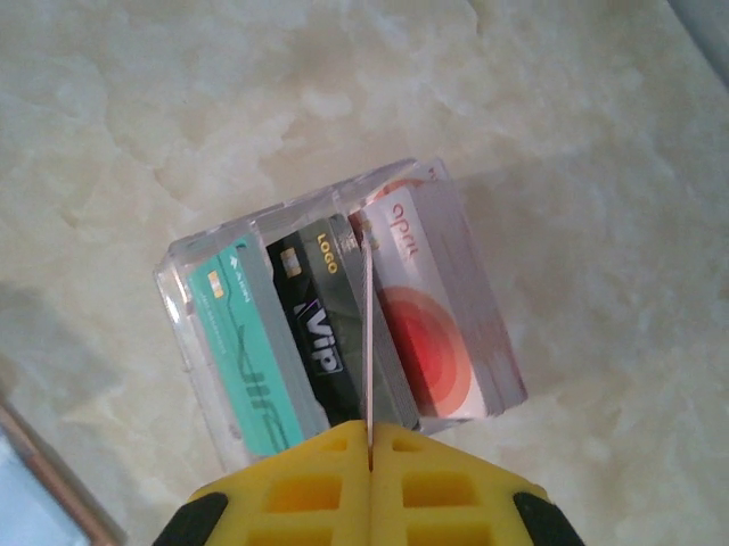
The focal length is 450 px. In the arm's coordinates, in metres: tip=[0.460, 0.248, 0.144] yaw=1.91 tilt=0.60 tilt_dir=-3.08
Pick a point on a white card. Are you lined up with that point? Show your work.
White card: at (427, 330)
Where the gripper would land, going straight down: (324, 391)
Offset right in the image ≈ 0.035 m
Offset up in the image ≈ 0.024 m
Image right, in the arm's axes = (cos(yaw), sin(yaw)) = (cos(1.91), sin(1.91)) = (-0.333, 0.943)
Image up, in the arm's axes = (-sin(yaw), cos(yaw)) = (-0.943, -0.333)
Move = offset right * image right + offset up * image up = 0.035 * (-0.333, 0.943) + 0.024 * (-0.943, -0.333) = (-0.034, 0.025) m
New position = tip + move = (0.460, 0.248) + (-0.034, 0.025) = (0.426, 0.273) m
Length of the move = sqrt((-0.034)^2 + 0.025^2) = 0.042 m
Lined up (within 0.02 m)? 0.042 >= 0.02, so no
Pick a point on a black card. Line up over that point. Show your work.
Black card: at (313, 330)
Where the gripper would land, going straight down: (324, 391)
Offset right in the image ≈ -0.004 m
Offset up in the image ≈ 0.024 m
Image right, in the arm's axes = (cos(yaw), sin(yaw)) = (cos(1.91), sin(1.91)) = (-0.333, 0.943)
Image up, in the arm's axes = (-sin(yaw), cos(yaw)) = (-0.943, -0.333)
Move = offset right * image right + offset up * image up = -0.004 * (-0.333, 0.943) + 0.024 * (-0.943, -0.333) = (-0.021, -0.012) m
New position = tip + move = (0.460, 0.248) + (-0.021, -0.012) = (0.439, 0.236) m
Length of the move = sqrt((-0.021)^2 + (-0.012)^2) = 0.024 m
Lined up already (within 0.02 m)? 0.024 >= 0.02, so no
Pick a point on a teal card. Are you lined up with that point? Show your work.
Teal card: at (246, 341)
Where the gripper would land, going straight down: (324, 391)
Offset right in the image ≈ -0.031 m
Offset up in the image ≈ 0.020 m
Image right, in the arm's axes = (cos(yaw), sin(yaw)) = (cos(1.91), sin(1.91)) = (-0.333, 0.943)
Image up, in the arm's axes = (-sin(yaw), cos(yaw)) = (-0.943, -0.333)
Move = offset right * image right + offset up * image up = -0.031 * (-0.333, 0.943) + 0.020 * (-0.943, -0.333) = (-0.009, -0.036) m
New position = tip + move = (0.460, 0.248) + (-0.009, -0.036) = (0.451, 0.212) m
Length of the move = sqrt((-0.009)^2 + (-0.036)^2) = 0.037 m
Lined up (within 0.02 m)? 0.037 >= 0.02, so no
